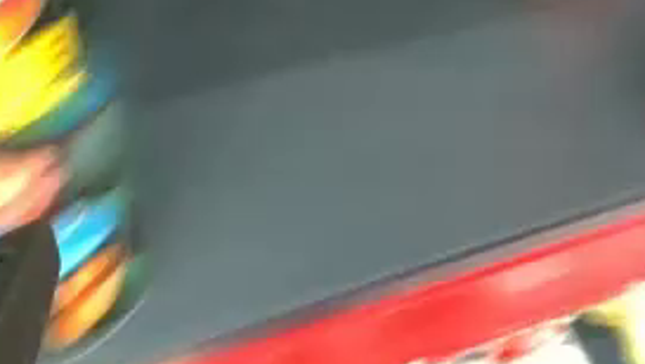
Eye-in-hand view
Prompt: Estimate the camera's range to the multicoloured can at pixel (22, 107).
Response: About 0.202 meters.

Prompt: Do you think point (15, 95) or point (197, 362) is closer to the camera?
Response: Point (15, 95).

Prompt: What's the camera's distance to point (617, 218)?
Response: About 0.351 meters.

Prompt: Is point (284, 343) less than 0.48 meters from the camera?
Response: Yes.

